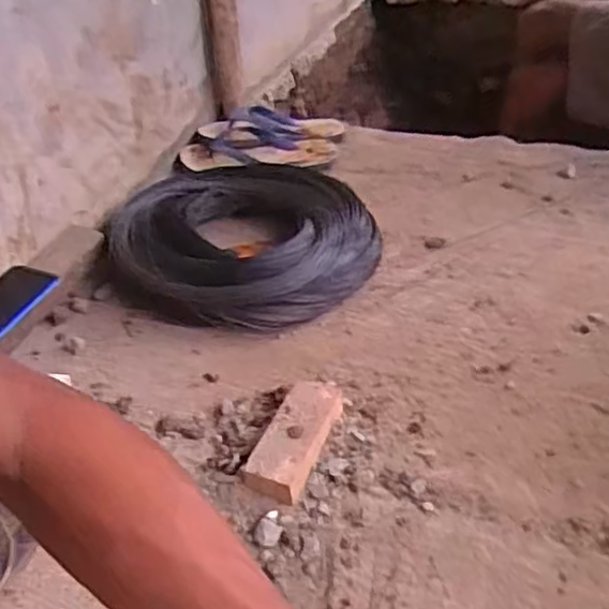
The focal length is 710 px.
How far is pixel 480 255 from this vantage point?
0.966 metres

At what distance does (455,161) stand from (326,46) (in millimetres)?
614

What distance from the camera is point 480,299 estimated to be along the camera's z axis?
2.998ft

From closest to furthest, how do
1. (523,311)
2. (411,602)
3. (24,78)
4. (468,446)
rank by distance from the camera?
(411,602) < (468,446) < (24,78) < (523,311)

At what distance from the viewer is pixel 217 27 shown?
1.079 metres

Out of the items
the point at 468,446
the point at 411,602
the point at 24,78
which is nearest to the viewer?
the point at 411,602

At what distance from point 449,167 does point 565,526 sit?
64.7 cm

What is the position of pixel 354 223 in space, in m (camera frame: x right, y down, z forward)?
(0.067, -0.109, 0.968)

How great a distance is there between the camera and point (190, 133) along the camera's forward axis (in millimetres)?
1124

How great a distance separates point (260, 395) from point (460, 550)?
0.275 meters

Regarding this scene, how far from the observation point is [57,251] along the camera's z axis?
3.013 feet

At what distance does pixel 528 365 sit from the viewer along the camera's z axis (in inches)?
32.40

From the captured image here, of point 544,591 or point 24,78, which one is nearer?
point 544,591

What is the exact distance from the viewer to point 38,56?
818 millimetres

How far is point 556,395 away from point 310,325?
296mm

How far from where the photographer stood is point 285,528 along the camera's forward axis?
2.196 ft

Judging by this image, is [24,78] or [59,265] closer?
[24,78]

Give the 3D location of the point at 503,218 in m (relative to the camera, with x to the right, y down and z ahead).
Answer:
(0.290, -0.125, 1.047)

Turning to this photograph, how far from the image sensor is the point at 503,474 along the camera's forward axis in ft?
2.325

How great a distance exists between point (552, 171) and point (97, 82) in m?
0.691

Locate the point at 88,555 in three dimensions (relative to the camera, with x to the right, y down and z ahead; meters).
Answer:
(-0.097, 0.113, 0.312)

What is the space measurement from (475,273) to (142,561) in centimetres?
72.2

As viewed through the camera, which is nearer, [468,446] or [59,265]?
[468,446]
